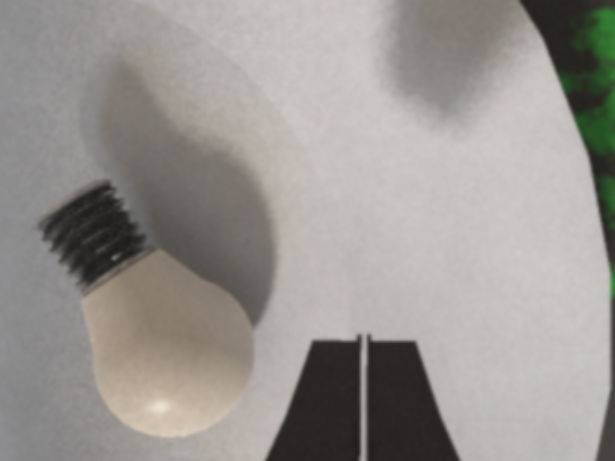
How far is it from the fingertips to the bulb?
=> From the end effector fingertips to the bulb it is 49mm.
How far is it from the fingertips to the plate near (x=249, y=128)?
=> From the end effector fingertips to the plate it is 64mm.
